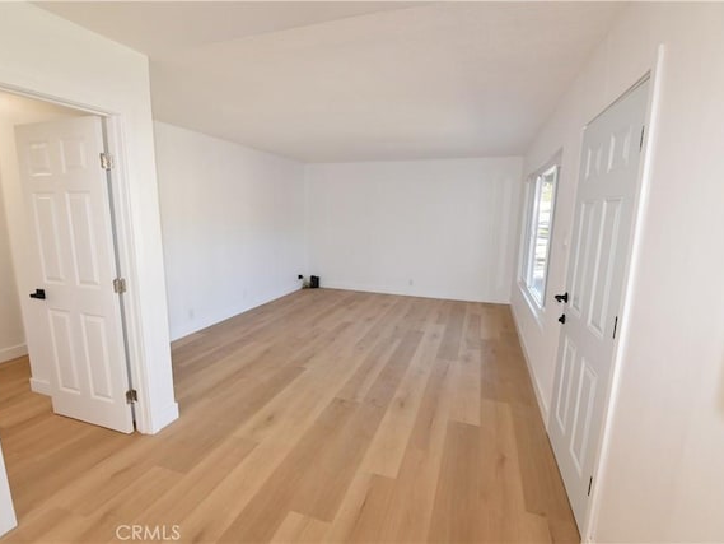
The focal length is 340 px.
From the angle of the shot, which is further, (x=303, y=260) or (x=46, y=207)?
(x=303, y=260)

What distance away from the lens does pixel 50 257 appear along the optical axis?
2.27 meters

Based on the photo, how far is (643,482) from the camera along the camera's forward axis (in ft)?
3.96

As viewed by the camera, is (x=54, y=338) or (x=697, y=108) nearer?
(x=697, y=108)

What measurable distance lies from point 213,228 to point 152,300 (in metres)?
2.56

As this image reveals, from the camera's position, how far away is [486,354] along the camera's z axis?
3879mm

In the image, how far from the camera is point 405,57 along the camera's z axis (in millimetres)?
2040

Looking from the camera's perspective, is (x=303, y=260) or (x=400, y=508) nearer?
(x=400, y=508)

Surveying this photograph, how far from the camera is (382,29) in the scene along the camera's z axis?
174 centimetres

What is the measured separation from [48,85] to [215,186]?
3022 millimetres

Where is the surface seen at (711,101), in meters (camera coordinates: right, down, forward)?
(0.95, -0.47, 0.96)

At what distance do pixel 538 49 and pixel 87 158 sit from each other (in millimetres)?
2704

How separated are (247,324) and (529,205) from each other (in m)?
4.27

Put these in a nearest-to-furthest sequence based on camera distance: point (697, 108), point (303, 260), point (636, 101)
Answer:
point (697, 108) → point (636, 101) → point (303, 260)

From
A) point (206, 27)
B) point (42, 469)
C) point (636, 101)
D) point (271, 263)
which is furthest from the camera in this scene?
point (271, 263)

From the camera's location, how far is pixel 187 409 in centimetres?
266

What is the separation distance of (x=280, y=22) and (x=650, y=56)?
5.05ft

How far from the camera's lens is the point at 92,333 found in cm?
227

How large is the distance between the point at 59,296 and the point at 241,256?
295cm

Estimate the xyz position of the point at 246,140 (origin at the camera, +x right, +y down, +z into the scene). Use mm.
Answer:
(-1581, -1779, 4623)

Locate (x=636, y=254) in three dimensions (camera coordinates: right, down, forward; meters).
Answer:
(1.03, -0.07, 1.32)

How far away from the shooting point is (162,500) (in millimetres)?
1815

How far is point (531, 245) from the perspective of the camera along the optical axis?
473 centimetres
